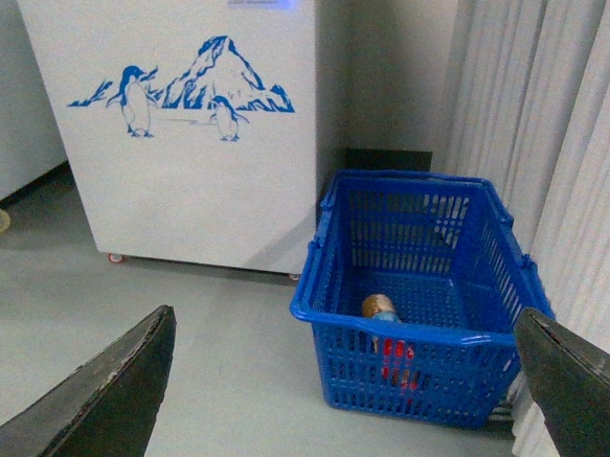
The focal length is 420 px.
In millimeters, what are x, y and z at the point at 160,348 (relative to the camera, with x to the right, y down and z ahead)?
(-31, 26, 89)

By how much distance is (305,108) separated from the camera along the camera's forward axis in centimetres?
67.2

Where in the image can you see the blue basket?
[413, 193]

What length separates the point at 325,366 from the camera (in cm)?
60.9

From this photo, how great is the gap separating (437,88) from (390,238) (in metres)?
0.537

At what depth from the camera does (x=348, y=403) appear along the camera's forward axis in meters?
0.656

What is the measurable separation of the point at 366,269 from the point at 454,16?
26.86 inches

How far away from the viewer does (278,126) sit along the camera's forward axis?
0.693 m

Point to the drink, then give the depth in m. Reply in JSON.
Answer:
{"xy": [376, 310], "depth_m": 0.769}

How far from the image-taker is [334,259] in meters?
0.748

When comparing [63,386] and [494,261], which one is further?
[494,261]

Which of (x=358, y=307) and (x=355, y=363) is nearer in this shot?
(x=355, y=363)

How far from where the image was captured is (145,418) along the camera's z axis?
8.5 centimetres

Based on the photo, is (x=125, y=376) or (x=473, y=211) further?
(x=473, y=211)

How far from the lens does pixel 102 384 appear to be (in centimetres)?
7.2

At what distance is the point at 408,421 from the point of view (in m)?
0.655

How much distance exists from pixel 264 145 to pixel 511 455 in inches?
24.19

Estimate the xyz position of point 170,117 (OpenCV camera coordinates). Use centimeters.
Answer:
(-23.1, -19.0, 71.3)

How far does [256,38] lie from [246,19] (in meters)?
0.029
